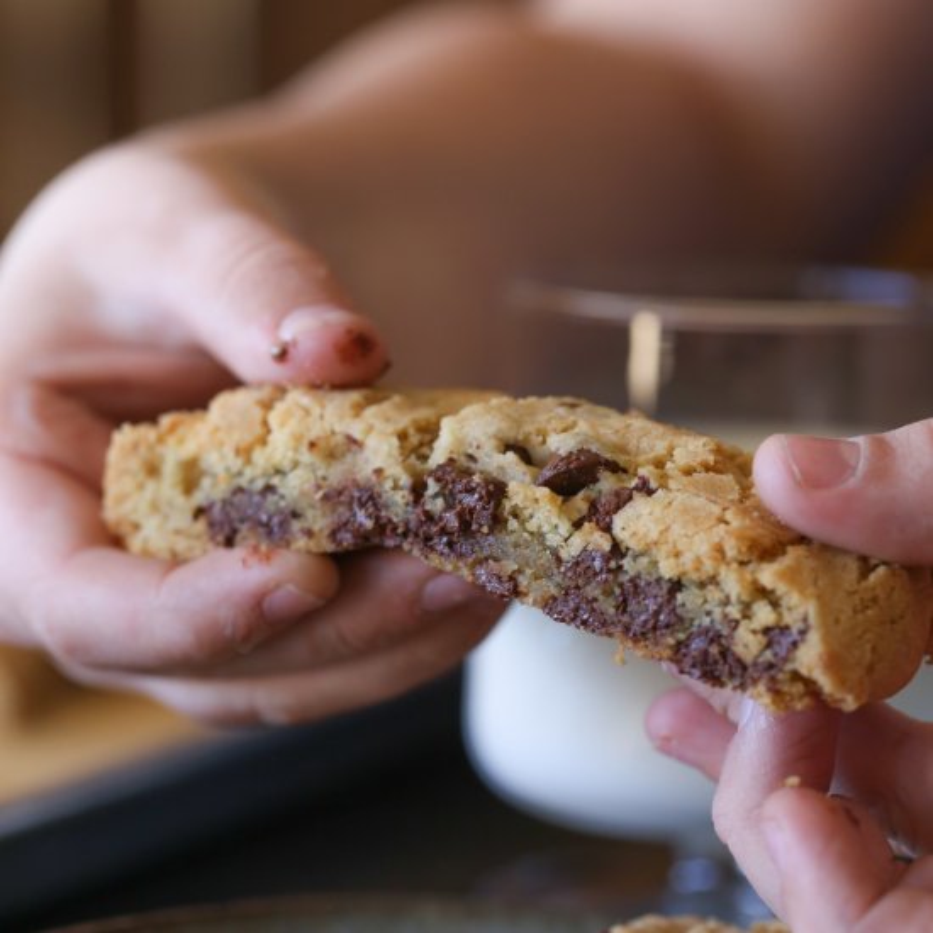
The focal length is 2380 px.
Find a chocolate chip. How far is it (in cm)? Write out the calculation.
Location: (457, 511)
Endpoints: (426, 548), (484, 477)
Span in pixels = sqrt((484 - 426)**2 + (548 - 477)**2) = 92 px
True span ~ 1.2 cm
Distance from the camera = focal length * true span / span in pixels = 2380 * 1.2 / 92 = 31.0 cm
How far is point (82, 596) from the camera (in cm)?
34.2
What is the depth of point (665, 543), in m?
0.295
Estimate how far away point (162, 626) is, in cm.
33.2
